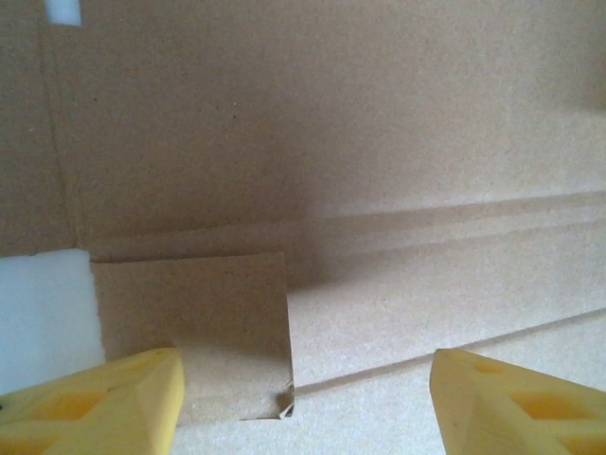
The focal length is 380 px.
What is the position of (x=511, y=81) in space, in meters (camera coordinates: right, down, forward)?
(0.074, -0.052, 0.130)

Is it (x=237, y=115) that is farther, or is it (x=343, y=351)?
(x=343, y=351)

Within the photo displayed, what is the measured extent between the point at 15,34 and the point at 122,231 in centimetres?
4.7

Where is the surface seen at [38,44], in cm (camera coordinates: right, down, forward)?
(-5.8, -4.1, 8.1)

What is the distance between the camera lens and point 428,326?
13.4 centimetres

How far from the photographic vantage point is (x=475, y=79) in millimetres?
124

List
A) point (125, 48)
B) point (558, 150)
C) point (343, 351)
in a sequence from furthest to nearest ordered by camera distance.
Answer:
point (558, 150), point (343, 351), point (125, 48)

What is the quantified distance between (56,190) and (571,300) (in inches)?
7.60

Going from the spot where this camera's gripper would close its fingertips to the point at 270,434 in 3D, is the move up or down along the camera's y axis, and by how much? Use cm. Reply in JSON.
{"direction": "down", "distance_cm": 3.1}

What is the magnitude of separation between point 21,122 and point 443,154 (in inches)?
4.62

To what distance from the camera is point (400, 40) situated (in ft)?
0.37

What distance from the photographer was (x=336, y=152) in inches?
4.35

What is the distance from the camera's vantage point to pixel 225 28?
9.4cm

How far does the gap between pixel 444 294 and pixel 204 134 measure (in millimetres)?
98

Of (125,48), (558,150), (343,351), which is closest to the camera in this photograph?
(125,48)

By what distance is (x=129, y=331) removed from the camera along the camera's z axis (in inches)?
3.74

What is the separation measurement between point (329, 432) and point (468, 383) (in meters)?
0.07

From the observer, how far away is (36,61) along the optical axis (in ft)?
0.27

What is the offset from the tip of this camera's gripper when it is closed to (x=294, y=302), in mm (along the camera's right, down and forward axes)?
(-4, -12, 20)

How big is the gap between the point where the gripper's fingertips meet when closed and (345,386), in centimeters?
3.9

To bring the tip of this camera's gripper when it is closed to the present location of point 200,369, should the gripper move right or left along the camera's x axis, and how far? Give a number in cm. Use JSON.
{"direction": "left", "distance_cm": 2.8}

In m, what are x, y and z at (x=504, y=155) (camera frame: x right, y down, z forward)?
(0.073, -0.027, 0.134)

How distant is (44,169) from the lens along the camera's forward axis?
0.09m

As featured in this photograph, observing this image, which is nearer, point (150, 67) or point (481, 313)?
point (150, 67)

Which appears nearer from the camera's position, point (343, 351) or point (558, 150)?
point (343, 351)

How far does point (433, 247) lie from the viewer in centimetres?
12.9

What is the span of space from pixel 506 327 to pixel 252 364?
0.11m
